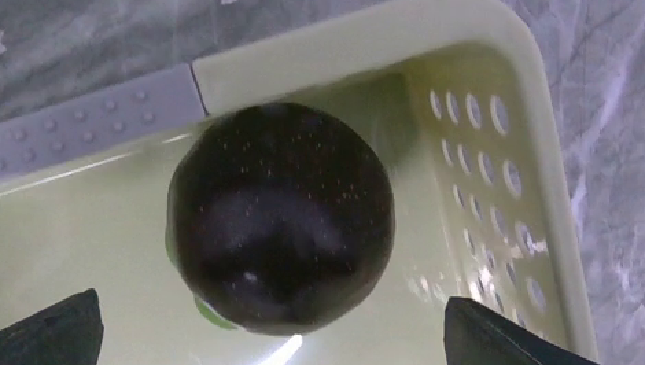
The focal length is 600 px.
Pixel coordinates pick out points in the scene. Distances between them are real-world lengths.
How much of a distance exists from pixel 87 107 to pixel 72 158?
1.1 cm

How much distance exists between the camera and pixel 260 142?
150 millimetres

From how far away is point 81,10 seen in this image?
0.191 meters

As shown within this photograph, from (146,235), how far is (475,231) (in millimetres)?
110

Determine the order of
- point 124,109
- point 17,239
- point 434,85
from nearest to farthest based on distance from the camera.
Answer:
point 124,109, point 434,85, point 17,239

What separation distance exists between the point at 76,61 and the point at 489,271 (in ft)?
0.479

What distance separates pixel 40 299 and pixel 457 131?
154 mm

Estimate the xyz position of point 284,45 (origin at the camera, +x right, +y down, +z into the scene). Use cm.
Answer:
(-0.7, -2.6, 11.5)

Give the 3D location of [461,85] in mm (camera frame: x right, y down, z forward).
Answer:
(35, -24, 153)

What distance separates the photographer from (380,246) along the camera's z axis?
0.157 meters

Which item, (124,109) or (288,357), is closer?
(124,109)

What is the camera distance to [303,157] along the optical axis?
5.91 inches

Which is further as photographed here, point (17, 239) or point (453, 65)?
point (17, 239)

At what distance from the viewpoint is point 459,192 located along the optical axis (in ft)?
0.617

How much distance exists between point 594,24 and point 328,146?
0.108 m

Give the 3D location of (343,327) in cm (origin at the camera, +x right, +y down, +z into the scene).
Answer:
(0.8, 5.3, 21.5)

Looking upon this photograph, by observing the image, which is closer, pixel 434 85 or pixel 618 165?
pixel 434 85

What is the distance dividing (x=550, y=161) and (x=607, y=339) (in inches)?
5.34

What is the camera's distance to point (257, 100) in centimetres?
11.7

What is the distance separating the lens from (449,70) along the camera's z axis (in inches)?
6.25

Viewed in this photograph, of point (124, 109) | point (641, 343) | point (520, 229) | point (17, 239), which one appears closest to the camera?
point (124, 109)

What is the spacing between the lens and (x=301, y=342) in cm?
21.6

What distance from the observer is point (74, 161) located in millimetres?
122
